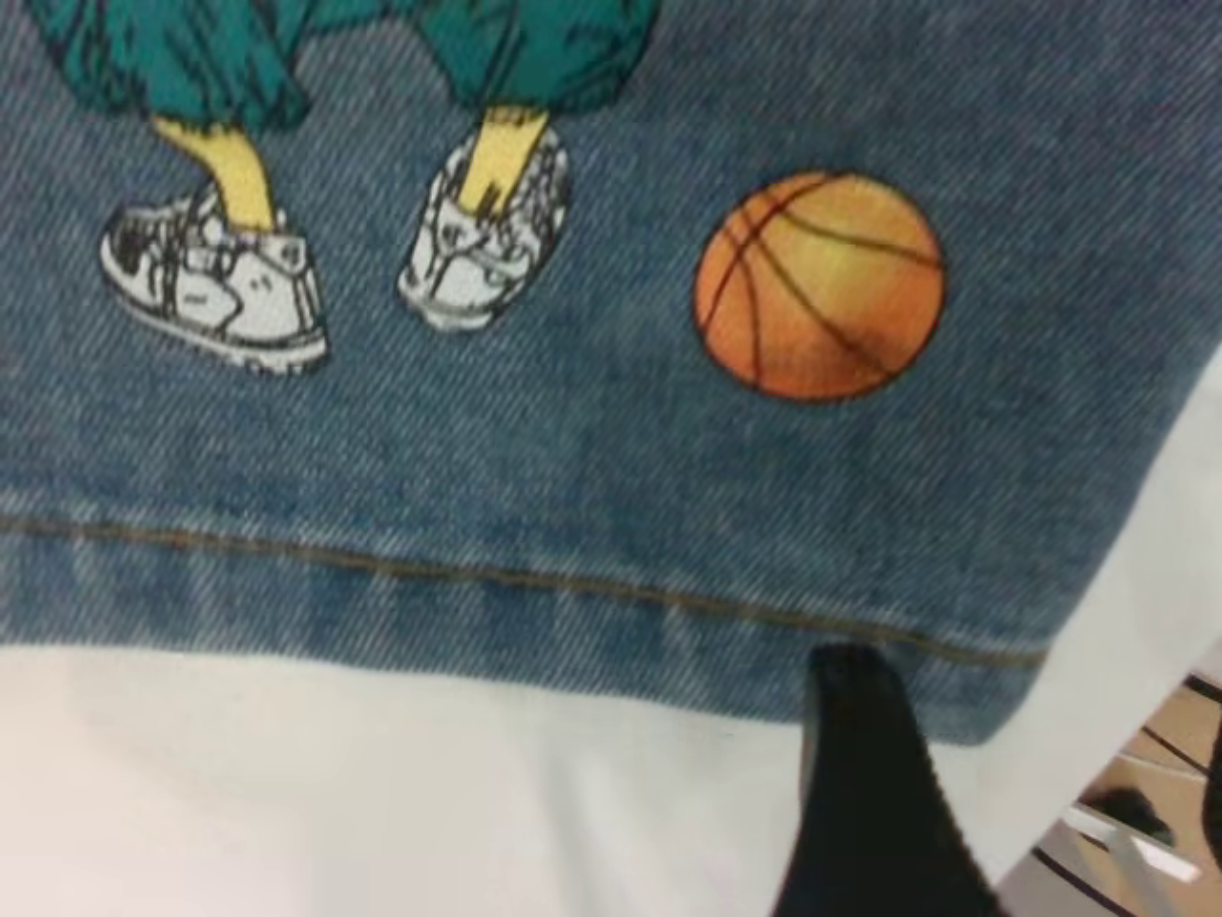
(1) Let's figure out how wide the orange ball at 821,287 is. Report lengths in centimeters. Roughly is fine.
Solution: ~3 centimeters.
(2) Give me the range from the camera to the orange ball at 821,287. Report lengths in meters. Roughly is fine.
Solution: ~0.14 meters.
